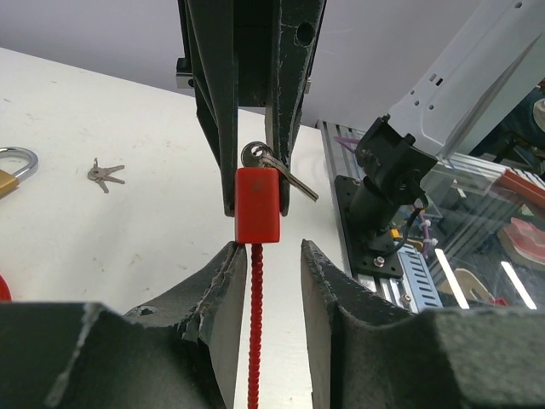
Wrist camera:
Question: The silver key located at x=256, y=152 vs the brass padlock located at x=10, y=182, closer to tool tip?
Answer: the silver key

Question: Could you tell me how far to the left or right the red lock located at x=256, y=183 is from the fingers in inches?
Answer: left: 0.3 inches

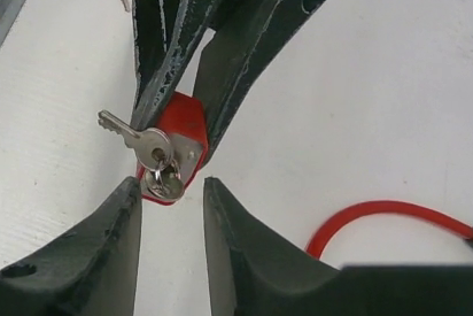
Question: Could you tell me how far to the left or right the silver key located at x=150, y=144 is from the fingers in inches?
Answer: left: 0.3 inches

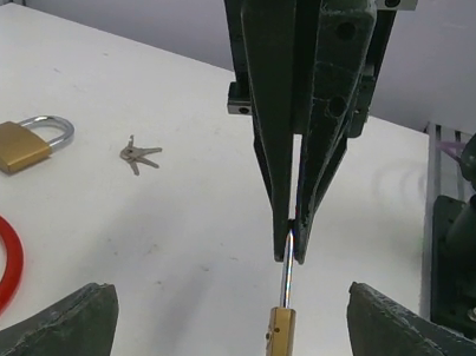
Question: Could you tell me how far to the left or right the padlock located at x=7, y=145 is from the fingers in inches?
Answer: left: 8.7 inches

